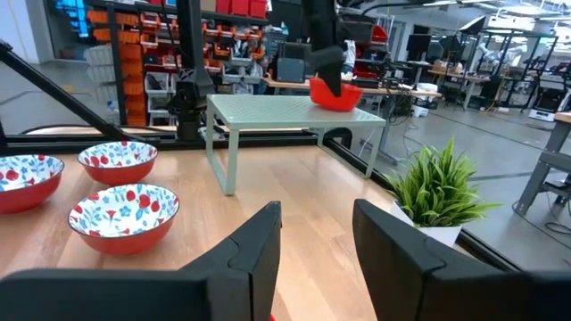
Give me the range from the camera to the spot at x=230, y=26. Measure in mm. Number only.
2150
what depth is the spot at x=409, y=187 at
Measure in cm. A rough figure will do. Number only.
37
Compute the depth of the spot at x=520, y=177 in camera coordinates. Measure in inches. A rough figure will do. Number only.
120
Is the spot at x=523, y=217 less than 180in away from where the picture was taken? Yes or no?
yes
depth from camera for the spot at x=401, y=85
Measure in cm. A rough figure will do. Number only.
290
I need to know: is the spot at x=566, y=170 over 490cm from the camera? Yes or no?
no
